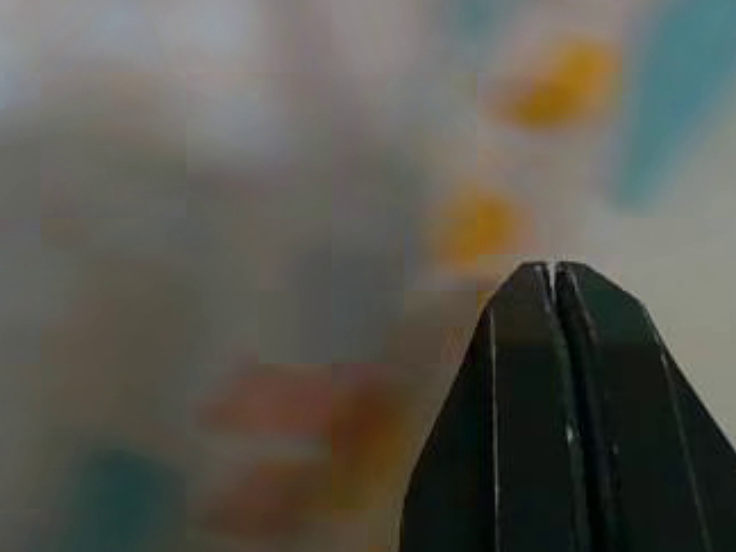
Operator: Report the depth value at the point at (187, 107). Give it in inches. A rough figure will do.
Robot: 5
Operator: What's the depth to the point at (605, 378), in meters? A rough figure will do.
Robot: 0.08
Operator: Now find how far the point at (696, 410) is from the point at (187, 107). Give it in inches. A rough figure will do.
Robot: 3
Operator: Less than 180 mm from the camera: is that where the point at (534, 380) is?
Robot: Yes
